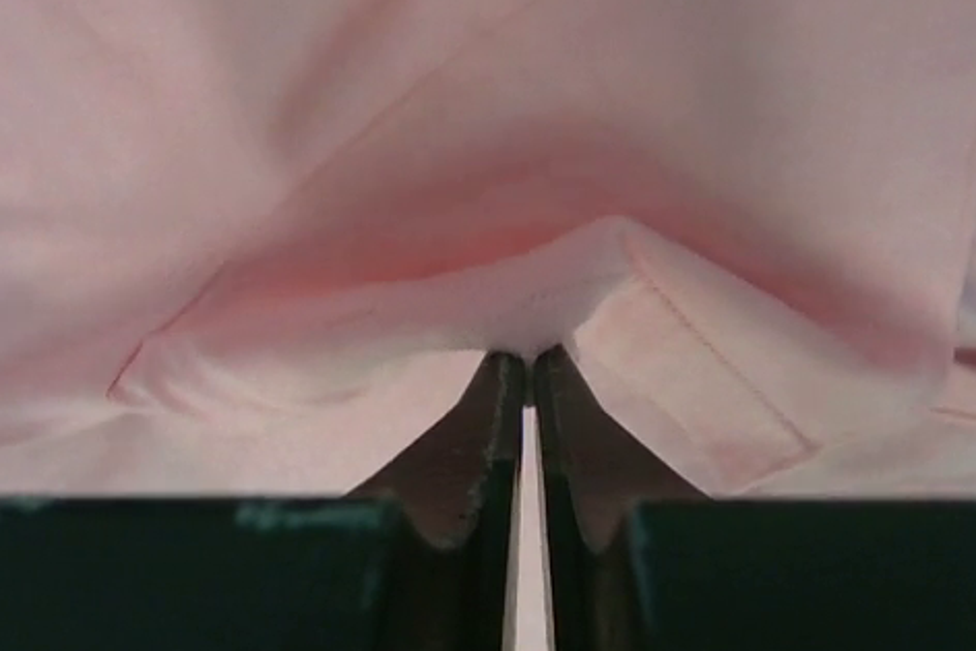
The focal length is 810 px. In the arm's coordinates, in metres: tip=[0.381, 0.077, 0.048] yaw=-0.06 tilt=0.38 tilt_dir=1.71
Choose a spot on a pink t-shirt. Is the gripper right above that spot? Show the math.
Pink t-shirt: pixel (307, 81)
Spot straight below the gripper: (535, 312)
Offset right in the image ≈ -0.044 m
Offset up in the image ≈ 0.044 m
Image right, in the arm's axes = (cos(yaw), sin(yaw)) = (cos(-0.06), sin(-0.06)) = (0.998, -0.060)
Image up, in the arm's axes = (-sin(yaw), cos(yaw)) = (0.060, 0.998)
Move = offset right × image right + offset up × image up = -0.044 × (0.998, -0.060) + 0.044 × (0.060, 0.998) = (-0.041, 0.047) m
New position = tip + move = (0.381, 0.077) + (-0.041, 0.047) = (0.340, 0.124) m
Length of the move = √((-0.041)² + 0.047²) = 0.062 m
Lined up (within 0.02 m)? 0.062 ≥ 0.02, so no
